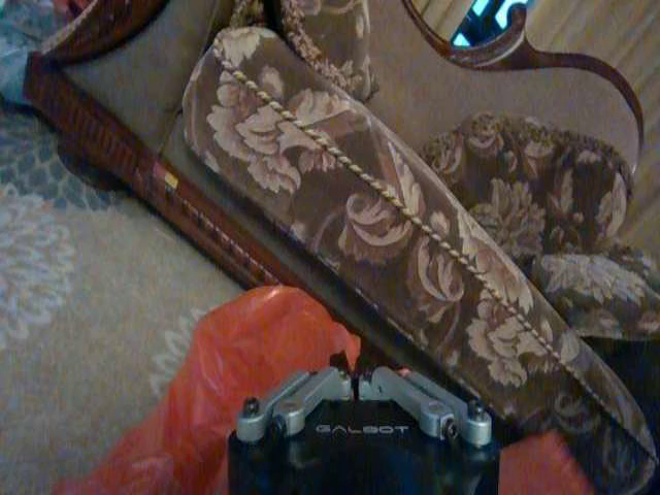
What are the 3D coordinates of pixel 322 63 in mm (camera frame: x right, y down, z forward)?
(-27, -286, 686)

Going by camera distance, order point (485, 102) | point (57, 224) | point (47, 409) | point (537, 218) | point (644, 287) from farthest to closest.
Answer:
point (485, 102) > point (537, 218) > point (644, 287) > point (57, 224) > point (47, 409)

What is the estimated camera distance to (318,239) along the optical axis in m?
0.664

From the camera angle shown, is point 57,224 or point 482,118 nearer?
point 57,224

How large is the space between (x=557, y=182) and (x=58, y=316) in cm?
152.9

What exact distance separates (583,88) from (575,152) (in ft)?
1.079

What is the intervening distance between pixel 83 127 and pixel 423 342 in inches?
31.40

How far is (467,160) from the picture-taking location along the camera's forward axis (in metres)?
1.222

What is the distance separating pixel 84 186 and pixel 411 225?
73.6 centimetres

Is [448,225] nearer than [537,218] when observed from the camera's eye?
Yes

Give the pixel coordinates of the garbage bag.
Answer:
[237, 360]

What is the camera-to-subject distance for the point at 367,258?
67.4cm

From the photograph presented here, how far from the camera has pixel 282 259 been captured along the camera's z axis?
79.3 cm

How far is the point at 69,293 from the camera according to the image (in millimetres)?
609

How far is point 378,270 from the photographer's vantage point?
68.1 cm

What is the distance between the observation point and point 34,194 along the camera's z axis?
67.3cm

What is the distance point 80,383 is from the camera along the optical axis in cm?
54.2

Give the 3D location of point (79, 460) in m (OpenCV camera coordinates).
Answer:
(-0.375, 0.232, 0.487)
